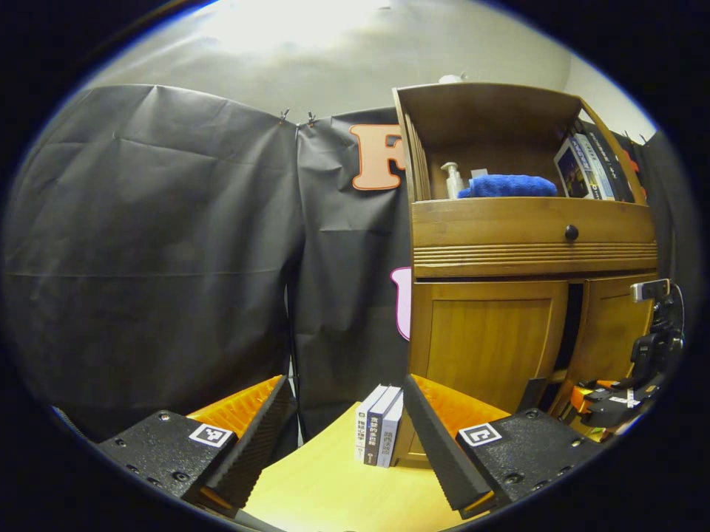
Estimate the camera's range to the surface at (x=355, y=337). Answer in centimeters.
74.8
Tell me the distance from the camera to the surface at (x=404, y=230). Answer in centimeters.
74.7
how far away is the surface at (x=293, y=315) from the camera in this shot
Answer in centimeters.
70.1
